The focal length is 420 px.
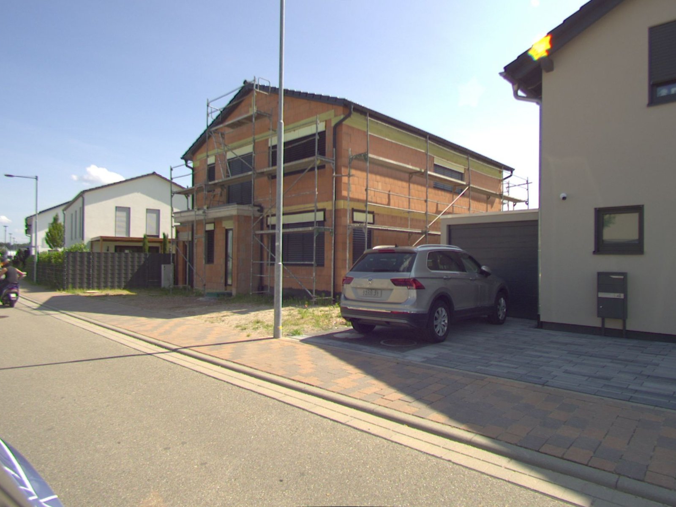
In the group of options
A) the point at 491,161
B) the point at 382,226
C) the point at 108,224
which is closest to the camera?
the point at 382,226

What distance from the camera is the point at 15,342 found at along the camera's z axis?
7.93 m

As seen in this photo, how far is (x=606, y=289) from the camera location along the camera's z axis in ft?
24.8

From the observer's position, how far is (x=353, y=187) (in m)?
13.0

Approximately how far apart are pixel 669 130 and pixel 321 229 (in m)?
8.11

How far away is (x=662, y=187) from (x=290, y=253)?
10.2 m

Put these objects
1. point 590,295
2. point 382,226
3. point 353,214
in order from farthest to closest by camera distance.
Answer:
point 382,226, point 353,214, point 590,295

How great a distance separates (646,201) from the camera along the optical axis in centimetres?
737

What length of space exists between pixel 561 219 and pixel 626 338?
244 centimetres

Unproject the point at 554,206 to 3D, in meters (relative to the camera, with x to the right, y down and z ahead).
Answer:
(4.40, -0.93, 8.44)

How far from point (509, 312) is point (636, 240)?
2.79m

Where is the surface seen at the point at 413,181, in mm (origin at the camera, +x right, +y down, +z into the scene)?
(2776, -2563, 15378)

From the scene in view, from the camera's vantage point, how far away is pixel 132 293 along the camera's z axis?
21043 mm

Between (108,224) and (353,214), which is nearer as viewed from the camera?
(353,214)

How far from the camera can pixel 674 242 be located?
279 inches

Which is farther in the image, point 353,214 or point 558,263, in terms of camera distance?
point 353,214

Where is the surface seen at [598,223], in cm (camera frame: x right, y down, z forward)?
(500, -56, 796)

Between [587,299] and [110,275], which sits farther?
[110,275]

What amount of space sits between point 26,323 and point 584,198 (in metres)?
12.9

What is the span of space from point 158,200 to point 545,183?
2918cm

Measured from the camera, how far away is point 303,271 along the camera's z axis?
45.4ft

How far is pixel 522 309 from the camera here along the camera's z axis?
9957mm

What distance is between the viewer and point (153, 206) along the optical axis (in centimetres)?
3153
